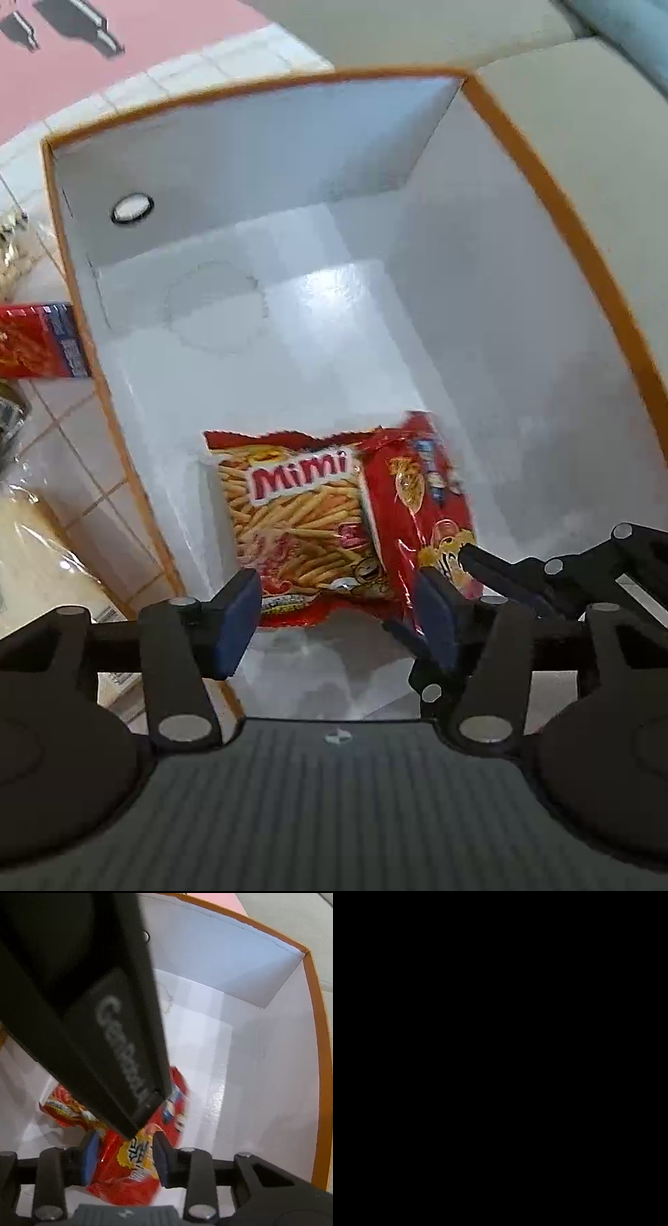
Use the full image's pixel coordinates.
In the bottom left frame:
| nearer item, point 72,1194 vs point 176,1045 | point 72,1194 |
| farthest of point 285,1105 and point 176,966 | point 176,966 |
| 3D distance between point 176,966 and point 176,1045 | 0.095 m |
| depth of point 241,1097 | 0.252 m |
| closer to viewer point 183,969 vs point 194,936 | point 194,936 |
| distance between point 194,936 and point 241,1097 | 0.168 m |
